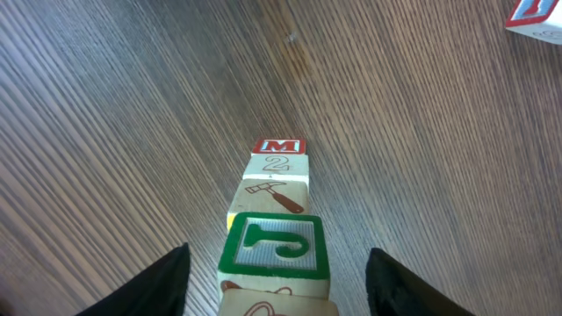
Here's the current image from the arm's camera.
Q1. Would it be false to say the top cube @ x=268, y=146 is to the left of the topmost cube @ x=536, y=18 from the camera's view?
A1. no

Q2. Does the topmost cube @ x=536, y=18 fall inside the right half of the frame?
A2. yes

